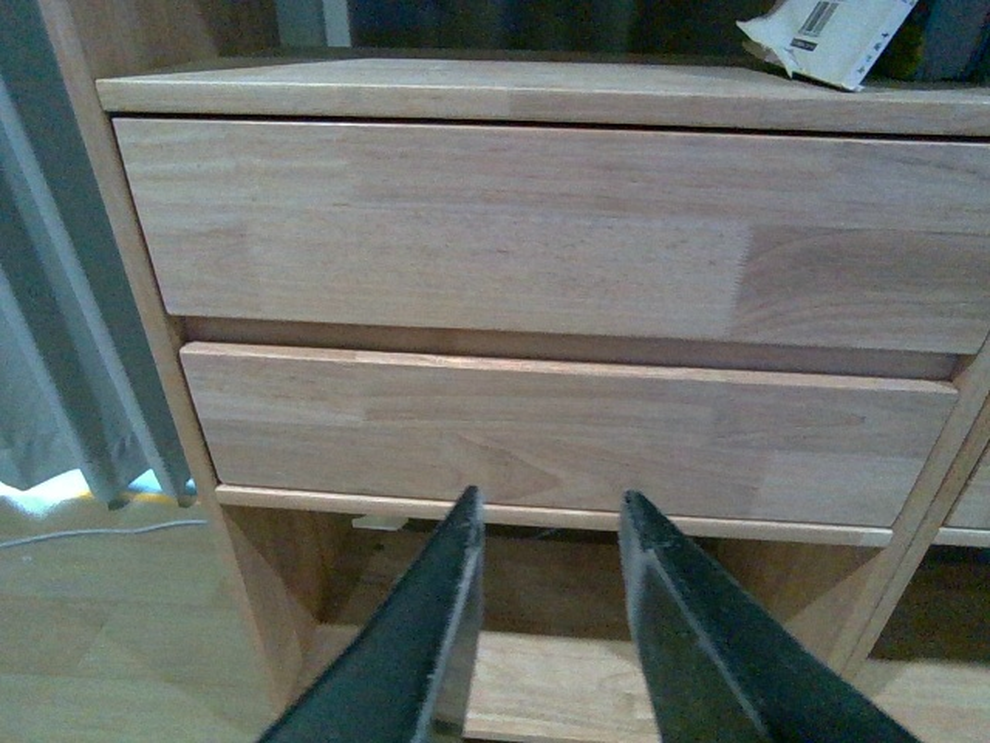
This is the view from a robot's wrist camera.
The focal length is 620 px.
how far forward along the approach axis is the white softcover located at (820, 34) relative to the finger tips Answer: 358 millimeters in the pointing direction.
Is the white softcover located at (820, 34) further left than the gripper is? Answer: no
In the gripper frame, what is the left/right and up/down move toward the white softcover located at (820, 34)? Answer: Move the gripper 194 millimeters to the right and 65 millimeters up.
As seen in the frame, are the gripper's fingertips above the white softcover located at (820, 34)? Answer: No.
